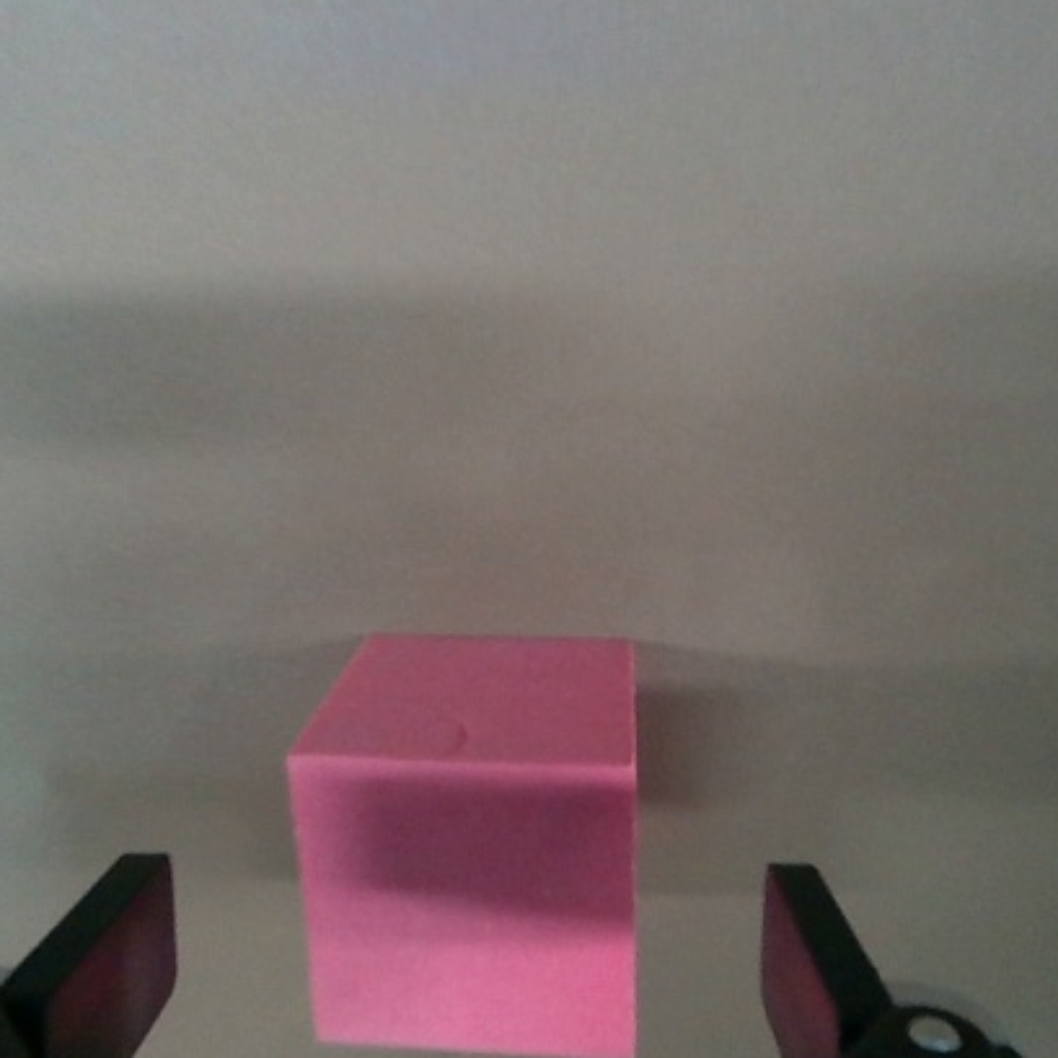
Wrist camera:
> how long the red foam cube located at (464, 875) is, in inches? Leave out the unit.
3.1
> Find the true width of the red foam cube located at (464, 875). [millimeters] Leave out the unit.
57
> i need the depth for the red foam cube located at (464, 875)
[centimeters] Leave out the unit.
16.6
